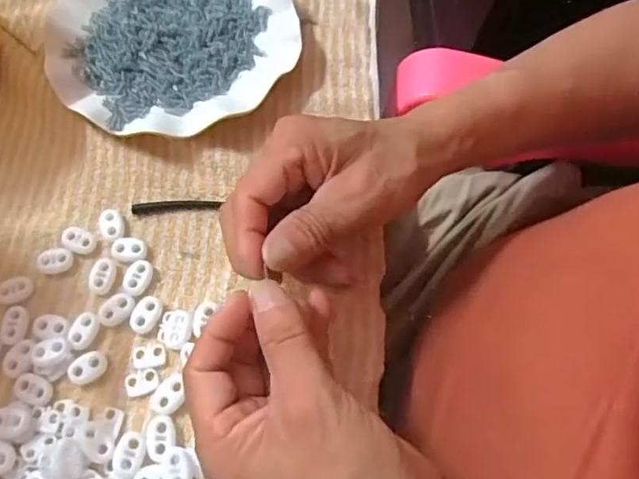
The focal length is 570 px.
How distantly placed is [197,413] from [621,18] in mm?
337

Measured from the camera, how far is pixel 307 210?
0.942ft

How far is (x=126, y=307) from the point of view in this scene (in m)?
0.33

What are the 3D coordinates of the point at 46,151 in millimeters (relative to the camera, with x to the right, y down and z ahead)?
(-191, -61, 373)

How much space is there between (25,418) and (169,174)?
0.17 m

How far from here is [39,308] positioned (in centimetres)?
32.3

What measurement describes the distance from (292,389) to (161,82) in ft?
0.80

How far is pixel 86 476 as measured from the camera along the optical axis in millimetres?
288

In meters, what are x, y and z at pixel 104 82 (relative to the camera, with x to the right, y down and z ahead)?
(-0.152, -0.111, 0.377)

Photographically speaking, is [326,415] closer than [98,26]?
Yes

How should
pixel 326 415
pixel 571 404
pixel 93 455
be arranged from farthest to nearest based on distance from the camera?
pixel 93 455 → pixel 571 404 → pixel 326 415

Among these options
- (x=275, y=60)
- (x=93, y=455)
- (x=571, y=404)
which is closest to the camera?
(x=571, y=404)

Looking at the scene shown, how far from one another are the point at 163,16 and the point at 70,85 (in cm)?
8.9

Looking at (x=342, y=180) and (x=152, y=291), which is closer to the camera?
(x=342, y=180)

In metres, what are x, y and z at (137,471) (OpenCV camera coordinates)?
(-0.094, 0.119, 0.295)

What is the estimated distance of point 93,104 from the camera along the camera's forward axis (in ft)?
1.20

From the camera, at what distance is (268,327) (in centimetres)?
26.2

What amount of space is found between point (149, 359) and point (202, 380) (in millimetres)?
72

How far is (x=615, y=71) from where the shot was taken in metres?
0.35

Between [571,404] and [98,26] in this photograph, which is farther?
[98,26]

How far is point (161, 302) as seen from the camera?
0.33 meters

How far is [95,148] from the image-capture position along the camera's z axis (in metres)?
0.37

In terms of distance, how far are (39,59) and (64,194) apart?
0.12m
